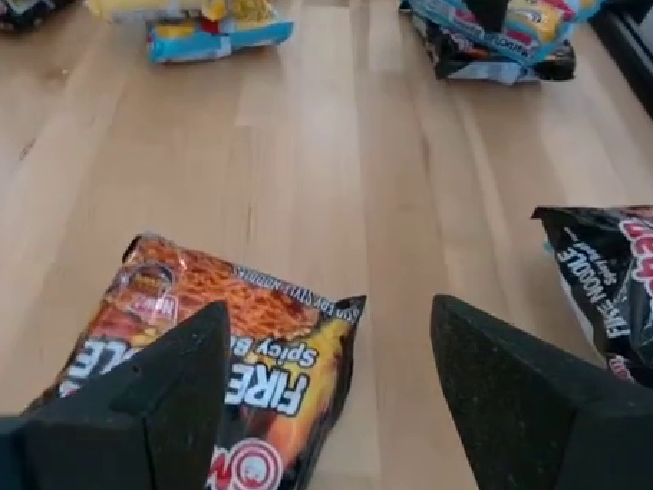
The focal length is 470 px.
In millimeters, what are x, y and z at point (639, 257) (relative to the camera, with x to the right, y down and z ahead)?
(137, 6, 219)

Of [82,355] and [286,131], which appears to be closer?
[82,355]

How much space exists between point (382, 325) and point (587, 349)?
0.364 ft

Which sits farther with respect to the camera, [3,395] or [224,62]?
[224,62]

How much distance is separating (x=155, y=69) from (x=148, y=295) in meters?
0.234

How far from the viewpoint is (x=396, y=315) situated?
26.3cm

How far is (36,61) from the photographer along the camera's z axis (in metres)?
0.365

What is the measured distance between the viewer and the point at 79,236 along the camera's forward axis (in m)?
0.269

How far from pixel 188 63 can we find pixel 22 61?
0.138 meters

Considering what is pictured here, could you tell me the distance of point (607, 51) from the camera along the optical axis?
0.455m

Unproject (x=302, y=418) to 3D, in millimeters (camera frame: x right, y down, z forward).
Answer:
(-11, 74, 198)

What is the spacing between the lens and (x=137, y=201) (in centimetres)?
28.9

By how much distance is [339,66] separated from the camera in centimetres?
40.0

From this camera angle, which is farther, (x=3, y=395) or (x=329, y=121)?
(x=329, y=121)

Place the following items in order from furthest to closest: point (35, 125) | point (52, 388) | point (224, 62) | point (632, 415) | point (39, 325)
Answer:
point (224, 62), point (35, 125), point (39, 325), point (52, 388), point (632, 415)

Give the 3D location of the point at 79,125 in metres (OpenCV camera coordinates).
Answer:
(-0.181, -0.087, 0.325)

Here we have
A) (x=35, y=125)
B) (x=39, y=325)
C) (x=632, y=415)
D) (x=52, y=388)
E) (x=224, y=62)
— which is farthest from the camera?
(x=224, y=62)

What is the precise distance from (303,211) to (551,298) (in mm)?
154

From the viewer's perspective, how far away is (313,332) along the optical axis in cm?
22.2

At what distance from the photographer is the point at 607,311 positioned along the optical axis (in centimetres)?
22.0

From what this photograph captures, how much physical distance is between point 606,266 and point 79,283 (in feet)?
0.879

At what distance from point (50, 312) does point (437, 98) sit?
0.319m

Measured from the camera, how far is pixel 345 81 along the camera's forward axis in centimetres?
38.8
